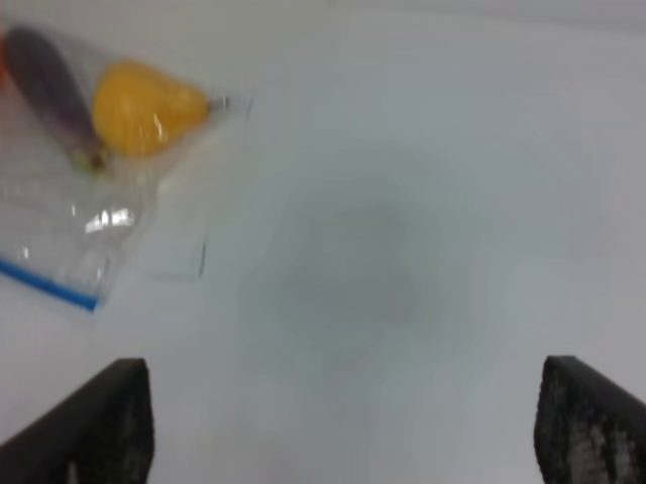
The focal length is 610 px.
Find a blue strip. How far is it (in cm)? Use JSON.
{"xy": [10, 269], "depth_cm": 44.7}
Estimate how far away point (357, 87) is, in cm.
57.8
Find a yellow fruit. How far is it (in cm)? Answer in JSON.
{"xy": [144, 108], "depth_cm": 49.0}
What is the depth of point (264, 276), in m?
0.450
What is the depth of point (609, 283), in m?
0.453
